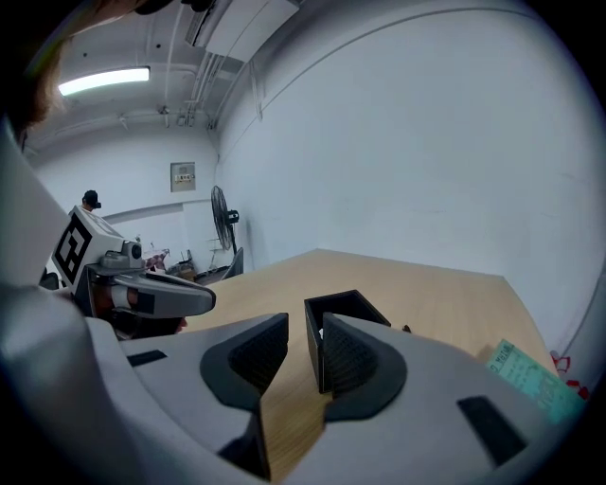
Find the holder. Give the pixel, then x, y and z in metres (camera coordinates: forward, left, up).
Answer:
(346,306), at (0.213, -0.067, -0.103)

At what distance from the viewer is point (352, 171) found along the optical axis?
671 millimetres

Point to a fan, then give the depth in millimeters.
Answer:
(220, 213), 1408 millimeters

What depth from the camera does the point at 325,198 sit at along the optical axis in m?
0.830

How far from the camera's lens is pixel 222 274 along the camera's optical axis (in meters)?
2.388

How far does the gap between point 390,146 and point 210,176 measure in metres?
2.867

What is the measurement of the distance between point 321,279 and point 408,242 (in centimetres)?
42.2

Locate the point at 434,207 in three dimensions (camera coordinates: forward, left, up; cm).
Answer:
(44.8, -51.8, 13.7)

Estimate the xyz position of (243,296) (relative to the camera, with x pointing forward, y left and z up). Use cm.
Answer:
(42.9, 19.7, -17.8)

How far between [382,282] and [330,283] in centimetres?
17.2

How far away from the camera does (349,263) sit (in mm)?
628

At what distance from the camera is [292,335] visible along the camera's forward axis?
0.269 m

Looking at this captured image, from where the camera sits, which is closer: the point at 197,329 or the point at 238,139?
the point at 197,329

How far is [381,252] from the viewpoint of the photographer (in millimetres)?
651

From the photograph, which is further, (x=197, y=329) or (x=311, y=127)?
(x=311, y=127)

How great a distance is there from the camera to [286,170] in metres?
1.025

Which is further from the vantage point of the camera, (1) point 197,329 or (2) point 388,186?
(2) point 388,186

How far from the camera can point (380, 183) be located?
1.929ft

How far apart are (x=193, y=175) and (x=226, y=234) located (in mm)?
1638
